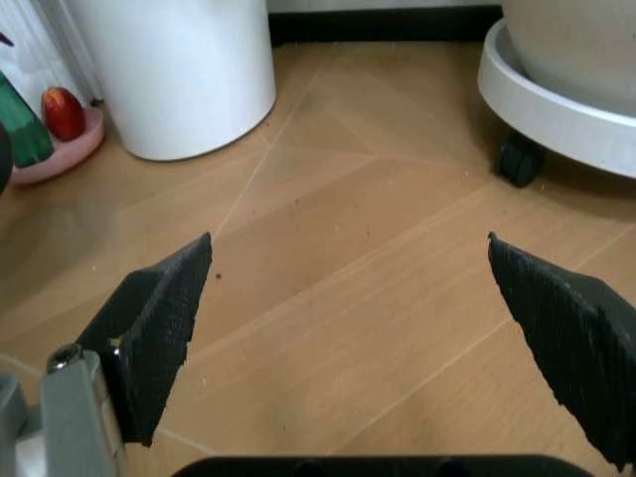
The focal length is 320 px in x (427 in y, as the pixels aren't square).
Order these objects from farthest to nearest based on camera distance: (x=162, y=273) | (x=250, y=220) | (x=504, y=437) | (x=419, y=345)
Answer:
(x=250, y=220) > (x=419, y=345) > (x=504, y=437) > (x=162, y=273)

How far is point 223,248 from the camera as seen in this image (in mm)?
456

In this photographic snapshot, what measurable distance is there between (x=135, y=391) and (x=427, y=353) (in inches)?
11.97

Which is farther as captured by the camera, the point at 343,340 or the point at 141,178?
the point at 141,178

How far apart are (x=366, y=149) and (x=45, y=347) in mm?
507

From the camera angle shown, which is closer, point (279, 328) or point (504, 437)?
point (504, 437)

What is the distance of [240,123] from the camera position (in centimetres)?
62.3

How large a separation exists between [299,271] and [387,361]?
0.141m

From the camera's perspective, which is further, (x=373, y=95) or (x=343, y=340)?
(x=373, y=95)

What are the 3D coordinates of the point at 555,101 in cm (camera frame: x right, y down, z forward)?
(28.9, -12.6, 38.2)

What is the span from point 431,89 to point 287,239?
431mm

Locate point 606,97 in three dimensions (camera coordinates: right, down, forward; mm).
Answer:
(330, -121, 358)

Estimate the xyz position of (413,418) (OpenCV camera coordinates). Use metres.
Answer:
(0.091, 0.123, 0.294)

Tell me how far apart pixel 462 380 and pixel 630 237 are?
276 mm

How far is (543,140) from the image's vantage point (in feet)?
1.318

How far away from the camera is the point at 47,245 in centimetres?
50.6

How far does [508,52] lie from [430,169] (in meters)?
0.192

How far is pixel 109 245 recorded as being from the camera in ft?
1.603

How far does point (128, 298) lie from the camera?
8.7 cm

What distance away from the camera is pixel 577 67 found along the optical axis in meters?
0.364

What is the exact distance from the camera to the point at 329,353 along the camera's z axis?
0.342m

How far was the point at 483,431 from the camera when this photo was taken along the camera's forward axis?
28.1cm

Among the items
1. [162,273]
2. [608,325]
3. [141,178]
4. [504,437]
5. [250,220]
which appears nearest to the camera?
[608,325]
